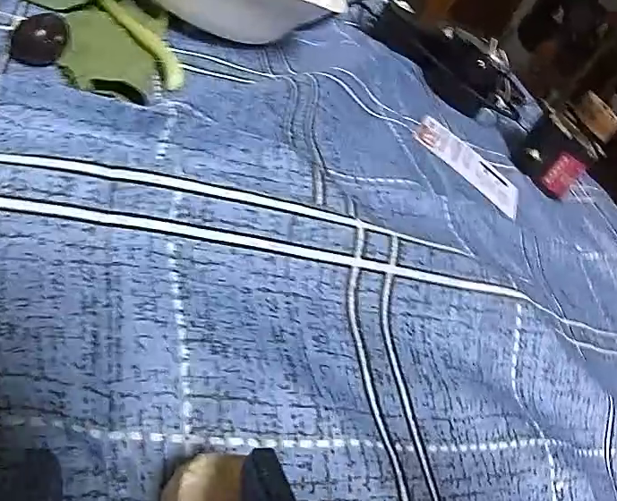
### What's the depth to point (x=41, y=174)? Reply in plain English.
Approximately 6.3 in.

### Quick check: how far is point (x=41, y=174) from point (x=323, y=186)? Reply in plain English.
About 4.7 in.

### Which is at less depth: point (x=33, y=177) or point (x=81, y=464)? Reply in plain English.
Point (x=81, y=464) is closest.

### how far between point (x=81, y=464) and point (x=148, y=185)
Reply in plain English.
Around 3.9 in, point to point.

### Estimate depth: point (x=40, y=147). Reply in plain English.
I'd say 6.6 in.

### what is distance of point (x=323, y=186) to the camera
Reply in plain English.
The camera is 9.4 in from point (x=323, y=186).

